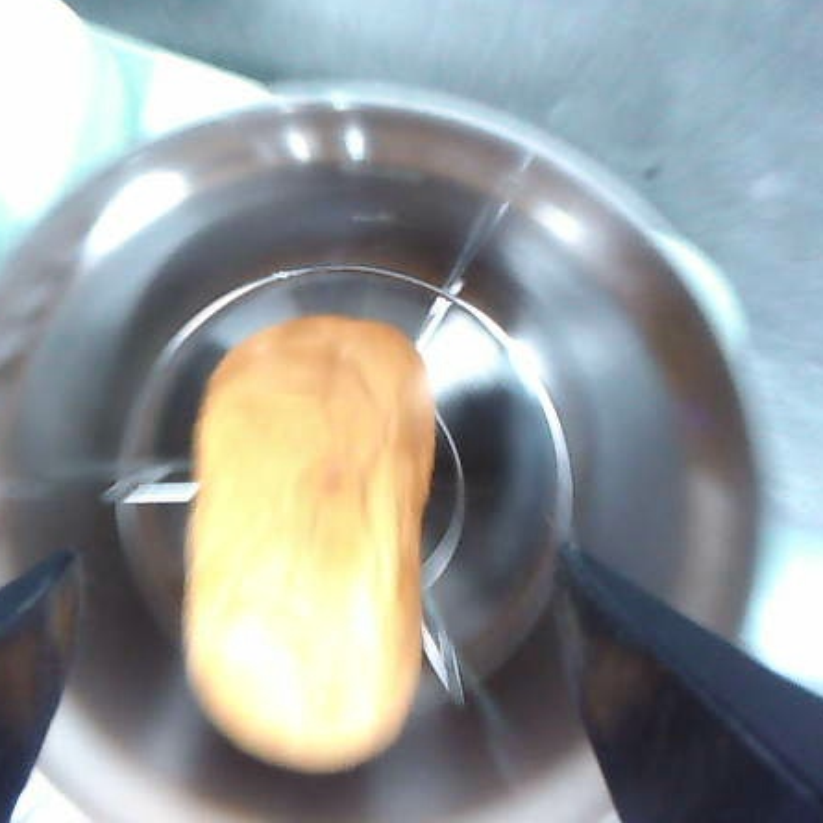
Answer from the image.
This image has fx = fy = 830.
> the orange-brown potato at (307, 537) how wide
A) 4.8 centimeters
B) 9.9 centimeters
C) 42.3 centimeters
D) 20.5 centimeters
A) 4.8 centimeters
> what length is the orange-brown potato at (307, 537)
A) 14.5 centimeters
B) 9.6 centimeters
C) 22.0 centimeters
B) 9.6 centimeters
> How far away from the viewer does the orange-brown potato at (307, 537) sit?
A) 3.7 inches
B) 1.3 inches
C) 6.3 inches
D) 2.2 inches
C) 6.3 inches
